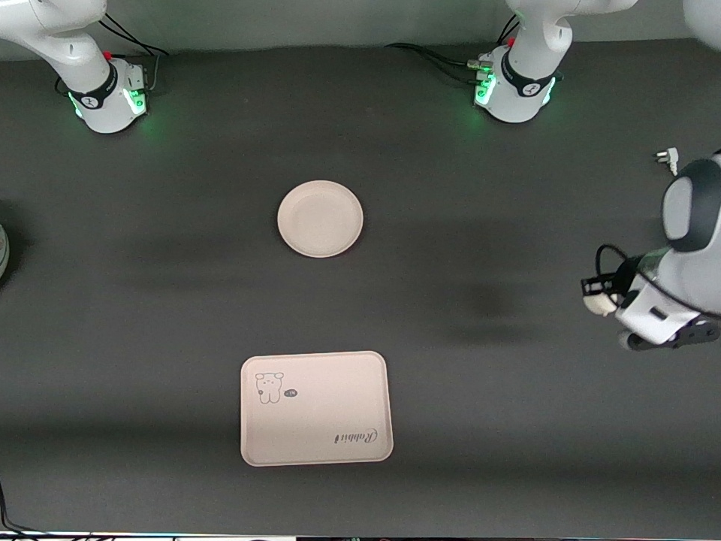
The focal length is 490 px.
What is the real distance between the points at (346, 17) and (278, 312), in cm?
78.0
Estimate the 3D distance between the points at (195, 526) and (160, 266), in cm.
55.0
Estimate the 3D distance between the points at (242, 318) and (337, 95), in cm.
62.9
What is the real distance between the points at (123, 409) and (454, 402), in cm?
68.2
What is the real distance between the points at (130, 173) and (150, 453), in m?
0.66
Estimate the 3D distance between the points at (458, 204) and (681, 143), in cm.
56.2
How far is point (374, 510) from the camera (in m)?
0.94
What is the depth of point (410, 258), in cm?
111.3
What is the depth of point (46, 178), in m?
1.23
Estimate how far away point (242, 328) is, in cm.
107.4
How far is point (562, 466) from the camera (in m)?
0.95
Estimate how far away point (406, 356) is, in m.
1.03
